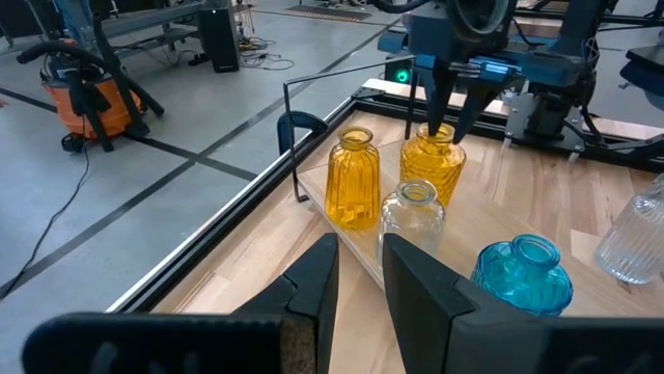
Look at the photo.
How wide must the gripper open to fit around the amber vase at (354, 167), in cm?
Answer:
Looks like 5.6 cm.
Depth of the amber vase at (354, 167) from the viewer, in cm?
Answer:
The depth is 35.3 cm.
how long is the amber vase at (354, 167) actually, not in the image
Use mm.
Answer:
My estimate is 117 mm.
